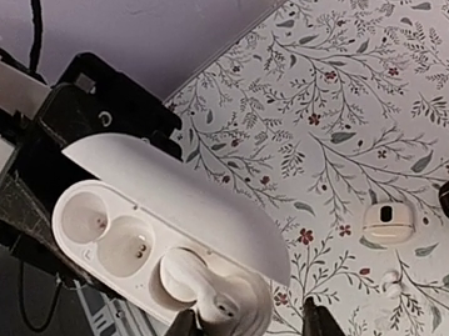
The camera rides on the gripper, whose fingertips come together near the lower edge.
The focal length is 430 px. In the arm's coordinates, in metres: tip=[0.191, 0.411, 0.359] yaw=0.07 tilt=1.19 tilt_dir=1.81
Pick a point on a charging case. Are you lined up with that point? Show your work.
Charging case: at (149, 204)
Going straight down, the gripper lands at: (252, 325)
Offset right in the picture ≈ -0.012 m
Offset up in the picture ≈ 0.023 m
Picture right, in the arm's axes = (cos(yaw), sin(yaw)) = (cos(0.07), sin(0.07)) = (0.998, 0.070)
Picture up, in the arm's axes = (-sin(yaw), cos(yaw)) = (-0.070, 0.998)
Move = offset right × picture right + offset up × picture up = -0.012 × (0.998, 0.070) + 0.023 × (-0.070, 0.998) = (-0.014, 0.022) m
Goal = tip + move = (0.191, 0.411) + (-0.014, 0.022) = (0.177, 0.433) m
Distance to move = √((-0.014)² + 0.022²) = 0.026 m
Lined up (within 0.02 m)? 0.026 ≥ 0.02, so no
